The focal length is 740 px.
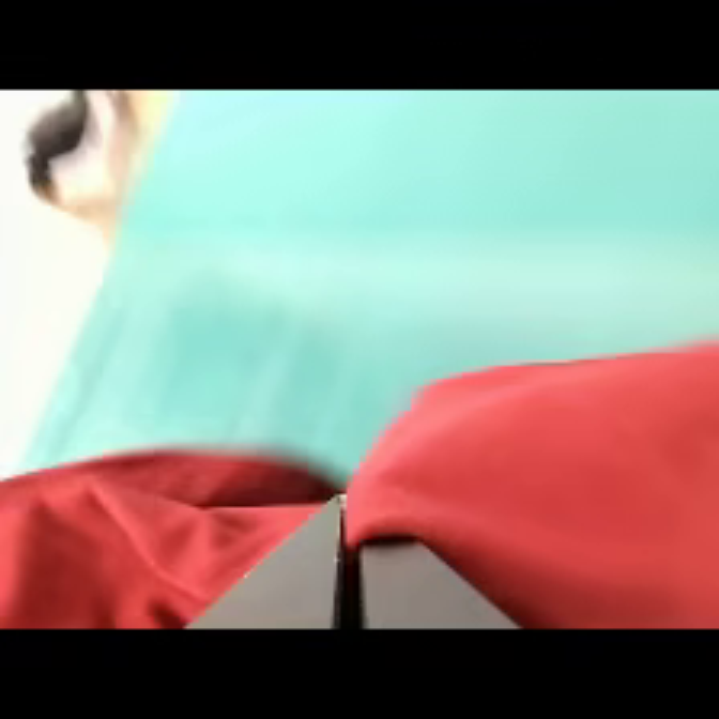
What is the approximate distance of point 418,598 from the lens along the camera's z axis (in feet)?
0.375

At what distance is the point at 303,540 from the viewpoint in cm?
14.0

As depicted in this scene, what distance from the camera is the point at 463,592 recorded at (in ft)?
0.380

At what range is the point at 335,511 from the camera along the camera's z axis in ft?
0.512

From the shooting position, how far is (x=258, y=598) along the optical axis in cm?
11.5

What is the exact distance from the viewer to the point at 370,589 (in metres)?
0.120

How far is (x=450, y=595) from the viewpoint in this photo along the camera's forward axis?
0.376 feet
